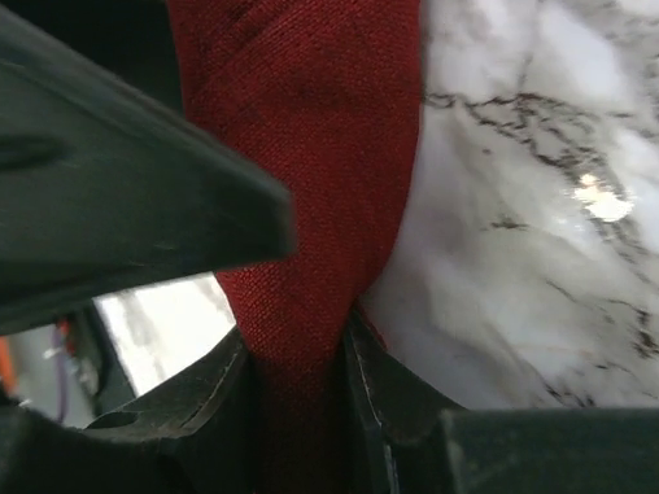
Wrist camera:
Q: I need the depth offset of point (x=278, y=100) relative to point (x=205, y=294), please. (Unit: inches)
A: -5 in.
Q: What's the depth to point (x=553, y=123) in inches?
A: 4 in.
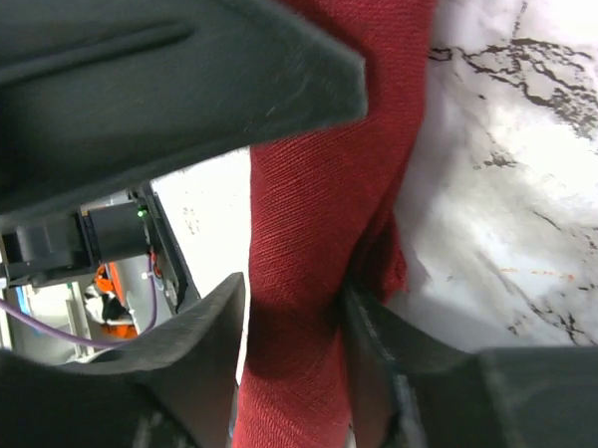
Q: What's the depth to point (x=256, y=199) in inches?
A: 5 in.
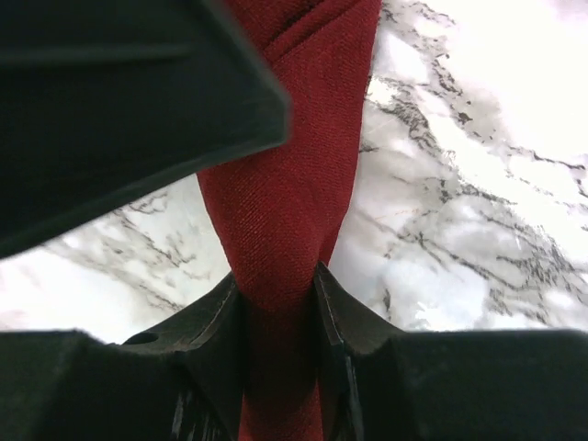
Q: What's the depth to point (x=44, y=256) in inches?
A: 8 in.
